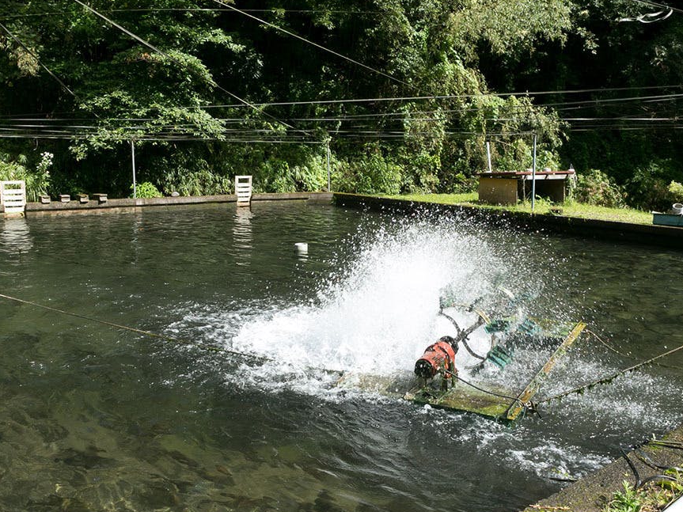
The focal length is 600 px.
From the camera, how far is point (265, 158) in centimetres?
2639

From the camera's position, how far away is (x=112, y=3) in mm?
22403

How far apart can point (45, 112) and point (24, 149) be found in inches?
80.6

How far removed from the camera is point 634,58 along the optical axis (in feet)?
93.3

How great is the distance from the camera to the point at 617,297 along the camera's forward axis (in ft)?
31.9

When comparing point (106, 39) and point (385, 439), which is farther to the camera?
point (106, 39)

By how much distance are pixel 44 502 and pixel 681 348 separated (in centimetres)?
655

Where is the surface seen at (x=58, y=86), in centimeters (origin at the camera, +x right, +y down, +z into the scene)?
(-1133, -677, 2359)

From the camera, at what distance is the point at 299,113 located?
90.6 feet

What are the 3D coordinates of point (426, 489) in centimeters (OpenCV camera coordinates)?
(62, 168, 436)

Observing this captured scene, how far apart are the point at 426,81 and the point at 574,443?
2417 centimetres

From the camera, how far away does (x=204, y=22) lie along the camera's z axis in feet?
79.7

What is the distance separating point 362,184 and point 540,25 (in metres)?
11.1

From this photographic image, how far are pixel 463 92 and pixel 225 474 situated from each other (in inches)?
1018

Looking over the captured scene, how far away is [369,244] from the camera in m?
14.7

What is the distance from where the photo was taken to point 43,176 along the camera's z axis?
22235 millimetres

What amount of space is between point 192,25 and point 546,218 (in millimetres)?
16012

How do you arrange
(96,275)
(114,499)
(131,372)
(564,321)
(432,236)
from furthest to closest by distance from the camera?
(432,236)
(96,275)
(564,321)
(131,372)
(114,499)

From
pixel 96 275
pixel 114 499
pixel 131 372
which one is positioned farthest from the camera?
pixel 96 275

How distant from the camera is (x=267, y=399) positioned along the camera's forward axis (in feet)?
19.1

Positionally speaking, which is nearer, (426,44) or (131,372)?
(131,372)

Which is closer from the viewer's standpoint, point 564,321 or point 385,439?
point 385,439

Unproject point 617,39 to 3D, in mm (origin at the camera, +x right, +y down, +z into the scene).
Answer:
(13525, -10590, 29199)
